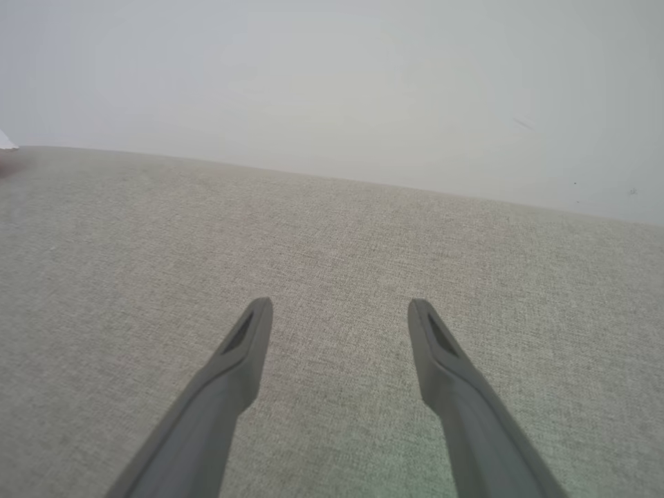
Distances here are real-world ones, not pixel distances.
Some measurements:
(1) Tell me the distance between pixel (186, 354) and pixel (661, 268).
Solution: around 28 centimeters
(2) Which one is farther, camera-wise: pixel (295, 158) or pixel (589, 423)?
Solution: pixel (295, 158)
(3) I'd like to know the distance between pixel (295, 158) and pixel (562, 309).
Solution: around 40 centimeters
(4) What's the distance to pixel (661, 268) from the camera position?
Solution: around 20 centimeters
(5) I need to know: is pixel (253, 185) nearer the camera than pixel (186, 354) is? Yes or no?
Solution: no
